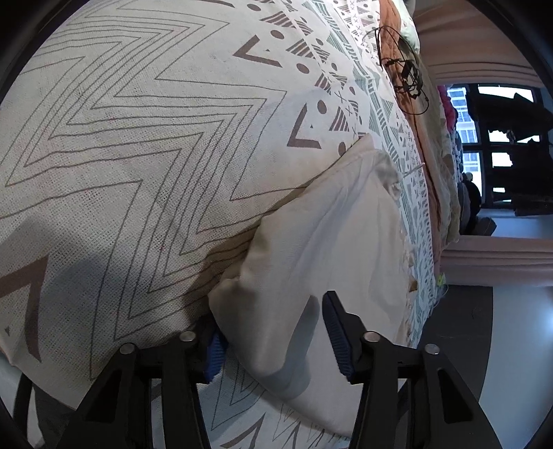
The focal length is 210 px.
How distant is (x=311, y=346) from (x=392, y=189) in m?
0.241

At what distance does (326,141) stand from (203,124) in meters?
0.111

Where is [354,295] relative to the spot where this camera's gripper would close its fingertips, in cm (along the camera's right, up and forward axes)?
(7.2, -1.7, 5.4)

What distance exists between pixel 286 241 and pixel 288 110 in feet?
0.316

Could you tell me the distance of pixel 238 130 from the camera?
103mm

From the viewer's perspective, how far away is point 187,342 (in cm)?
7.2

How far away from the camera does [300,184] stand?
0.141 metres

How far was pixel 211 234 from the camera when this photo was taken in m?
0.094

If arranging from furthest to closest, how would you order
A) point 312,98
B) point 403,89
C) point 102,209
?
point 403,89, point 312,98, point 102,209

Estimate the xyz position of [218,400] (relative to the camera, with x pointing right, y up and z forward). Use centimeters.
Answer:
(-3.3, -9.1, 9.2)

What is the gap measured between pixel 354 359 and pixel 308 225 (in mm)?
76

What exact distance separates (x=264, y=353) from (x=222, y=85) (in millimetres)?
145

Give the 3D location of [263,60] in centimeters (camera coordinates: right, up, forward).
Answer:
(-1.0, 13.2, 11.5)

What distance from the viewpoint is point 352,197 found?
16.9 cm

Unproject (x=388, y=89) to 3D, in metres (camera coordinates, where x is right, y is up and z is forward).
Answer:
(0.288, 0.389, 0.391)

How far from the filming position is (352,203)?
175mm

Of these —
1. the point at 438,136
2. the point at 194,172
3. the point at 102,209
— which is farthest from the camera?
the point at 438,136

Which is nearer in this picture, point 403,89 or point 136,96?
point 136,96

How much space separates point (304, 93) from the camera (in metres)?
0.143

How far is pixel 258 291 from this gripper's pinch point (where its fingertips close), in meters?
0.043

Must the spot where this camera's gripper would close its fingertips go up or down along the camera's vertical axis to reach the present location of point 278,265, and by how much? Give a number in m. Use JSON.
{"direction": "up", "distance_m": 0.023}

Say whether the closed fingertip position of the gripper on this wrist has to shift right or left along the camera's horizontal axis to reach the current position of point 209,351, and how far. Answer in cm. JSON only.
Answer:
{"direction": "left", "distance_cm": 2.6}

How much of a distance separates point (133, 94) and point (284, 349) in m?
0.149

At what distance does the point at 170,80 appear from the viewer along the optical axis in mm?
73

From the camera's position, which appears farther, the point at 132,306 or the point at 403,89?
the point at 403,89

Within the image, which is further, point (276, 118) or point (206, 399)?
point (276, 118)

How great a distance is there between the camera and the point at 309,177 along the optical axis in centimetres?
14.8
